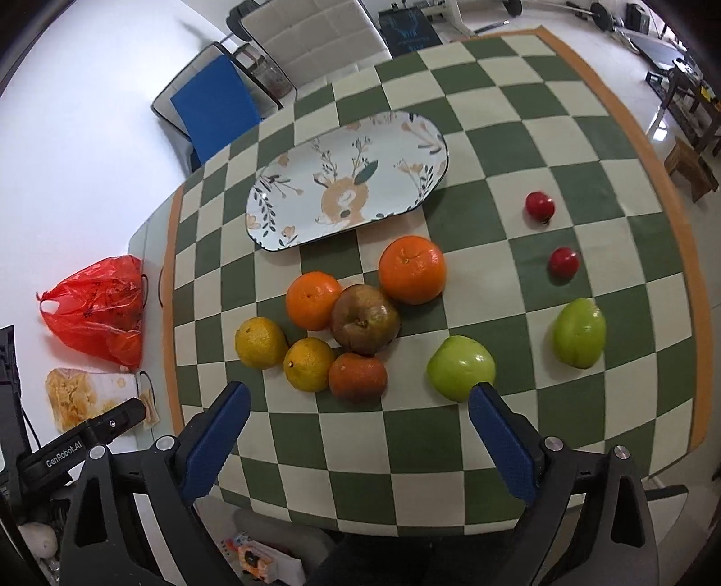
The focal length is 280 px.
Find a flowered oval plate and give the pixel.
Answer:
(347, 180)

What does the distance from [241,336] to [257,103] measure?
1.03 m

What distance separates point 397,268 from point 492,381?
127 millimetres

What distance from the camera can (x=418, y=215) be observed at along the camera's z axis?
0.28 meters

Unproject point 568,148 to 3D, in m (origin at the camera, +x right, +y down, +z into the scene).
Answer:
(0.247, -0.186, 0.215)

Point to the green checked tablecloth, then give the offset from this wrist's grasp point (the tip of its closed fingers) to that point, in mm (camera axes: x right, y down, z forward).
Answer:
(495, 135), offset (163, -240, 125)

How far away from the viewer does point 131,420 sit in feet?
0.47

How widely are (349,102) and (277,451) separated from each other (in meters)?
0.52

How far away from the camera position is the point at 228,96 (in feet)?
2.27

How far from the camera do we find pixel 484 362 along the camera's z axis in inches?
8.13

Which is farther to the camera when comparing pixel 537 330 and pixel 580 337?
pixel 537 330

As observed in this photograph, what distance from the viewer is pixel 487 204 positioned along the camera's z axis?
0.835ft

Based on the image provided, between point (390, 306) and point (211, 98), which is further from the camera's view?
point (211, 98)

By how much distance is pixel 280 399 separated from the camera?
329mm

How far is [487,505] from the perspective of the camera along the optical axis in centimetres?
21.4

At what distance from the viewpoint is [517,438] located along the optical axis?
0.07 metres

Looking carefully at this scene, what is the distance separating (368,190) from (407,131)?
92 mm

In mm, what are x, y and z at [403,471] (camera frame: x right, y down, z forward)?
(49, 177, 258)
